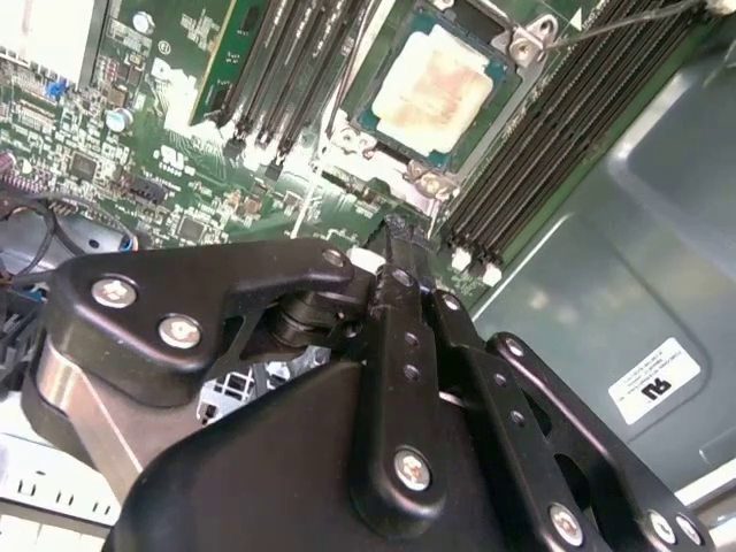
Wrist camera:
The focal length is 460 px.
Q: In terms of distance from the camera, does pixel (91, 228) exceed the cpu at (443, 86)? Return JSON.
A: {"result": true}
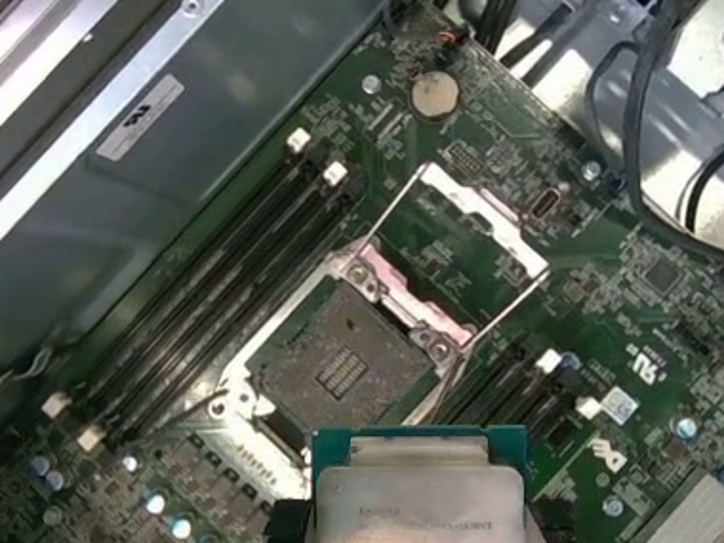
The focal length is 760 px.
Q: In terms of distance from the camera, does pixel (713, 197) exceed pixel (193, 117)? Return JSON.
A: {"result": true}
